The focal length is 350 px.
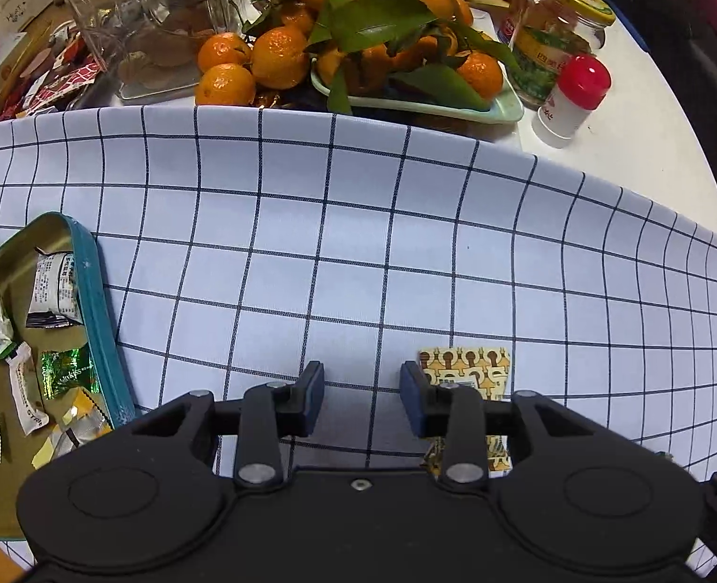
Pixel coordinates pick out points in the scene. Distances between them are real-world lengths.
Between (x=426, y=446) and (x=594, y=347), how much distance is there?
0.14 metres

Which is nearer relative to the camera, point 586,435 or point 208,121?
point 586,435

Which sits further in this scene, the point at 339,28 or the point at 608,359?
the point at 608,359

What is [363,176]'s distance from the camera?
20.1 cm

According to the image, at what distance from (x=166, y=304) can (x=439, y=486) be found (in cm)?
19.5

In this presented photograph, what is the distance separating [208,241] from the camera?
20.8 centimetres

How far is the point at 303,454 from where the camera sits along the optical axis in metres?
0.18

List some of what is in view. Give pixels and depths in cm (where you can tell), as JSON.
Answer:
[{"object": "red cap", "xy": [585, 80], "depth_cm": 18.3}, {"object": "tan patterned snack packet", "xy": [473, 369], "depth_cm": 18.5}, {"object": "glass jar", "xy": [553, 41]}, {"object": "open teal tin", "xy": [99, 320], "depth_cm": 16.9}]

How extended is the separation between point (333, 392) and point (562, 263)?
17.7cm

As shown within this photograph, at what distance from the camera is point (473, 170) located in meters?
0.20

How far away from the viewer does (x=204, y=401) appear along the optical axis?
8.7 cm

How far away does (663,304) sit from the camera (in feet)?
0.71

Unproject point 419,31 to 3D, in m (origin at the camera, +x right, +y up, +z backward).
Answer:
(0.031, 0.136, -0.146)

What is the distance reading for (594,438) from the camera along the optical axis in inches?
2.43

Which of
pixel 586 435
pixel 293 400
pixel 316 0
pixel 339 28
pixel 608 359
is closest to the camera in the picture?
pixel 586 435

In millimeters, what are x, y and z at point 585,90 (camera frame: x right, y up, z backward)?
(167, 148, -187)

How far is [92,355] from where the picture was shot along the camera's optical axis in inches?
5.88

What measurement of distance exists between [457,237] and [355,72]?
0.392 feet
